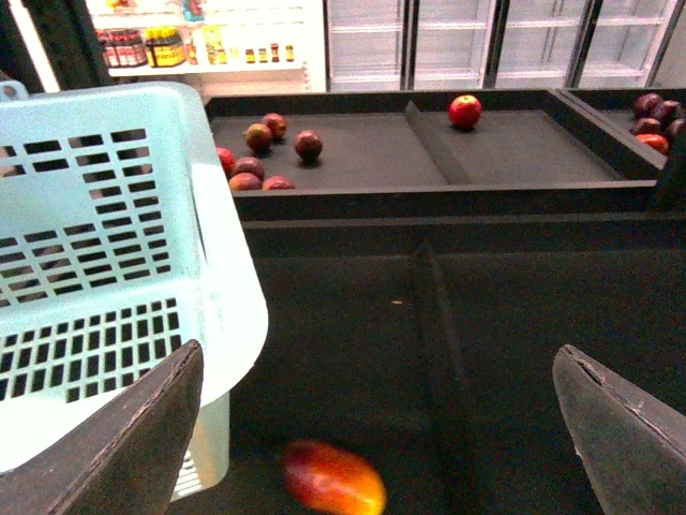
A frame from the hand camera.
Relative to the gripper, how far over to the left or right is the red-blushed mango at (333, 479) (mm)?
Left by 18 mm.

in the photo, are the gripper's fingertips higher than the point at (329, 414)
Yes.

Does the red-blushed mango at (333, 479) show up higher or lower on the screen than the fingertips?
Lower.

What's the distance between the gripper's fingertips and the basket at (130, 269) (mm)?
375 mm.

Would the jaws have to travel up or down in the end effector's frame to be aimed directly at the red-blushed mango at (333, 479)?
Down.

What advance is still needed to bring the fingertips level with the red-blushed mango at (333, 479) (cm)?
18.3 cm.

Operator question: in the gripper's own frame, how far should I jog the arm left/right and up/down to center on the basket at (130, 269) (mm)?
Left by 214 mm and down by 141 mm.

